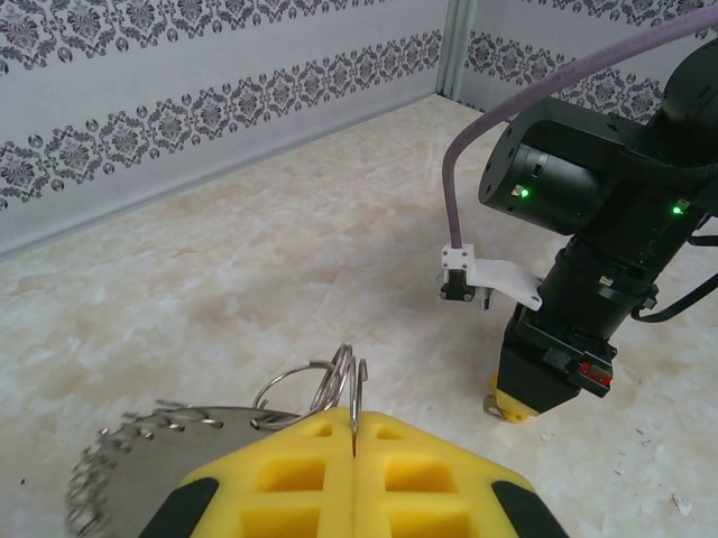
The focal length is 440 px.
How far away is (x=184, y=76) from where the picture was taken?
55.3cm

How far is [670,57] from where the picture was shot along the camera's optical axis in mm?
633

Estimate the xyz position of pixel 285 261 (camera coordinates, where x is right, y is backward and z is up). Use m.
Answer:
(-0.074, -0.494, 0.012)

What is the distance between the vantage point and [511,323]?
32.2 cm

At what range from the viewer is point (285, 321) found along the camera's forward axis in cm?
43.1

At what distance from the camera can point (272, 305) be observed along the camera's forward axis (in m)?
0.445

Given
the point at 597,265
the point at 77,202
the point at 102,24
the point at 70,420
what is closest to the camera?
the point at 597,265

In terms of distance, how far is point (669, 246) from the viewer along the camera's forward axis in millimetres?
253

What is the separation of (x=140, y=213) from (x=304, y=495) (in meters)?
0.563

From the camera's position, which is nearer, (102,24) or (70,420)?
(70,420)

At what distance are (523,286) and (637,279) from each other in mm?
68

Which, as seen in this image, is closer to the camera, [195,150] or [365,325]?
[365,325]

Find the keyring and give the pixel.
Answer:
(181, 450)

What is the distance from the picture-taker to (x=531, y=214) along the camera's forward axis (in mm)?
264

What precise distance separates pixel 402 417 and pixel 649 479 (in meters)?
0.188

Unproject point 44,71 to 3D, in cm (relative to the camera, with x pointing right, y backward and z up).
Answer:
(-31.9, -45.2, 20.9)

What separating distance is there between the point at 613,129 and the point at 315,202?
387 millimetres

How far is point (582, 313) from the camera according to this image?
0.284 meters
